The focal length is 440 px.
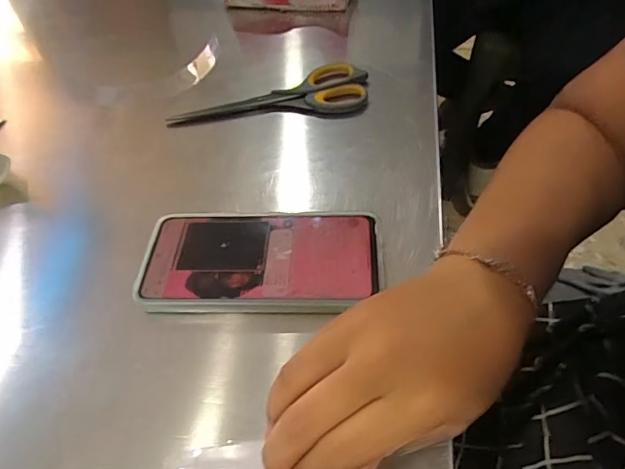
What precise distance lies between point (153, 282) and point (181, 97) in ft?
0.79

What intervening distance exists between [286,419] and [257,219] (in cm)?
17.3

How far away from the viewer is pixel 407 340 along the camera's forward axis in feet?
0.62

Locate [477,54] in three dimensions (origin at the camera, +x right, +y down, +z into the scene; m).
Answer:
(0.430, -0.470, 1.158)

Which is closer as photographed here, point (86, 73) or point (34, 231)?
point (34, 231)

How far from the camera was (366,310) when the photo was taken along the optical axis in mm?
207

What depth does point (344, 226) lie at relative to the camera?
0.32m

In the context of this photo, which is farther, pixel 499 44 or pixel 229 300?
pixel 499 44

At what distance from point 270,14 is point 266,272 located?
1.367 ft

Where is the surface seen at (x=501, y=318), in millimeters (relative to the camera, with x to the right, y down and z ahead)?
(87, 39, 204)

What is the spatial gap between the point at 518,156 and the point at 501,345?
0.514 ft

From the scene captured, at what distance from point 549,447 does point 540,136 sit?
0.792ft

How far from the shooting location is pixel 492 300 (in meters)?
0.21

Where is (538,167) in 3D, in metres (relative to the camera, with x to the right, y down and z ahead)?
(0.144, -0.043, 0.282)

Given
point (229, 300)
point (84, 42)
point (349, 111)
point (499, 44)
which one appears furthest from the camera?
point (499, 44)

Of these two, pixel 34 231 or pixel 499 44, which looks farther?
pixel 499 44

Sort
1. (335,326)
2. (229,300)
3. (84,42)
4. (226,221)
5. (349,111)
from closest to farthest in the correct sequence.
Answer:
(335,326) < (229,300) < (226,221) < (349,111) < (84,42)

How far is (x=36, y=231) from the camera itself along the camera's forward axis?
36.0 centimetres

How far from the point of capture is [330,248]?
1.026ft

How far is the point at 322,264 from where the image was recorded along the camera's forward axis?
30.4 cm

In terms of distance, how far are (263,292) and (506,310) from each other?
149 mm

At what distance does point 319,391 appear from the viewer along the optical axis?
0.19 m

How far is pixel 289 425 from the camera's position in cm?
18.6
